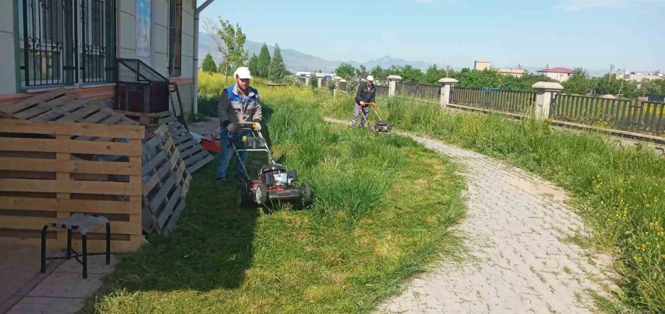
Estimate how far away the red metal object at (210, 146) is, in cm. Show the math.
Endpoints: (200, 144), (220, 146)
Real size ≈ 39.1 cm
Size in pixels = √((220 − 200)² + (146 − 144)²) = 20 px
Focal length ≈ 540 px
Depth = focal length × real size / size in pixels = 540 × 39.1 / 20 = 1055.7 cm
